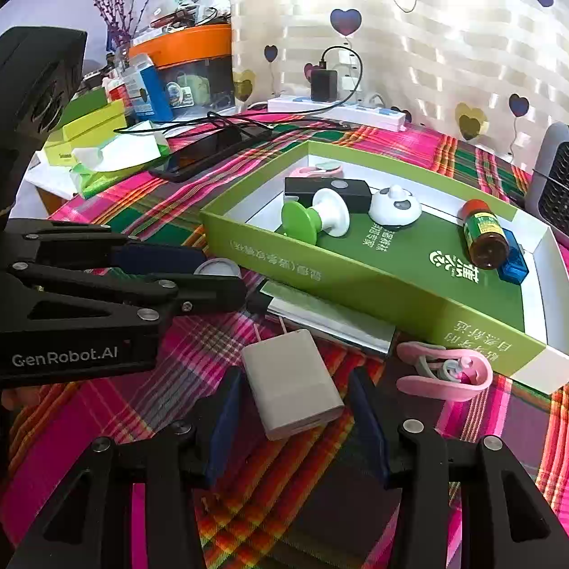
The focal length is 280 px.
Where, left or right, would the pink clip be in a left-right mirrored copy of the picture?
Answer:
Left.
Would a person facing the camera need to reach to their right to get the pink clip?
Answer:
No.
